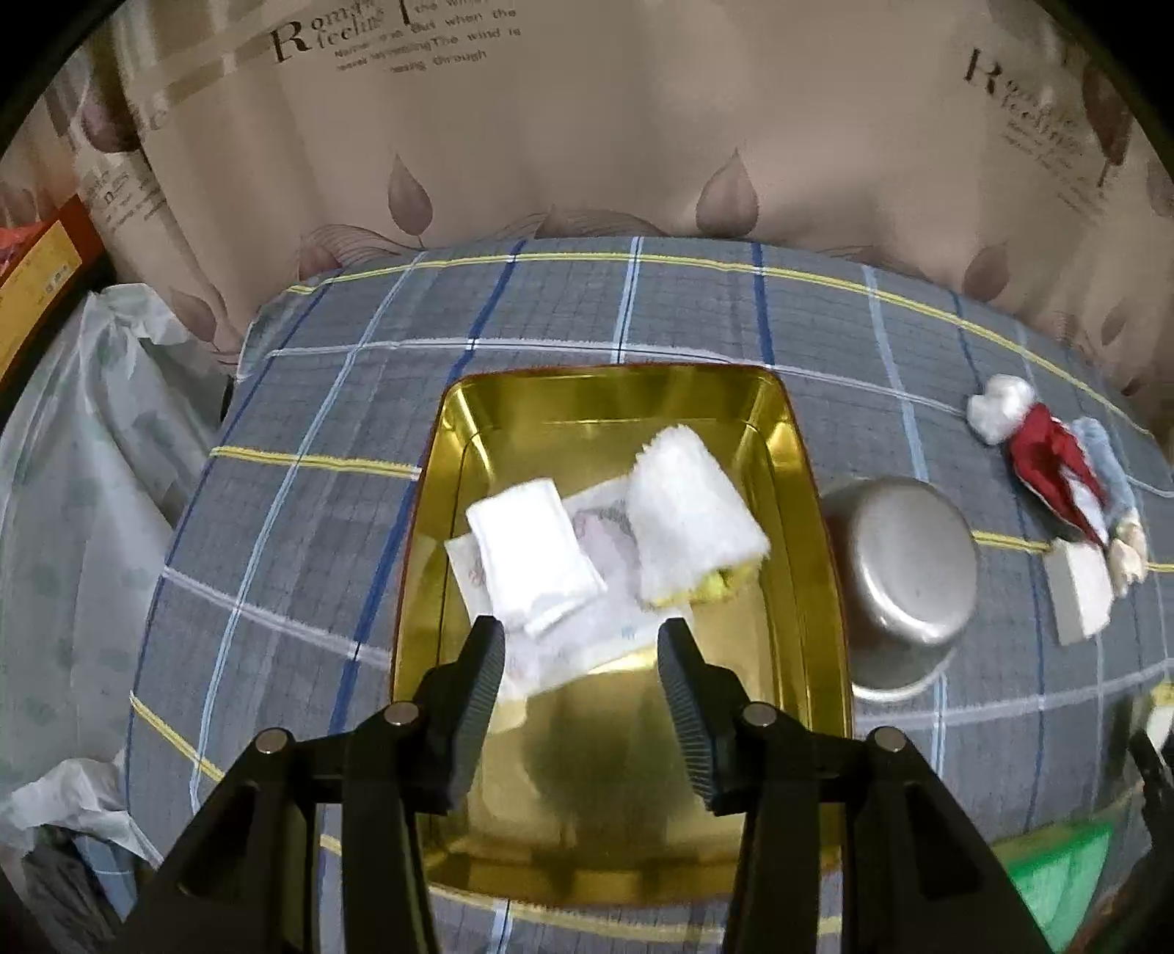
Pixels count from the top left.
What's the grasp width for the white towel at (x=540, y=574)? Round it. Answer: Somewhere near 4 centimeters.
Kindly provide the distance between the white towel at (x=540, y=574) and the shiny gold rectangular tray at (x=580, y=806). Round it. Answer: About 11 centimeters apart.
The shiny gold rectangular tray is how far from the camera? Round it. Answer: I'd estimate 17 centimeters.
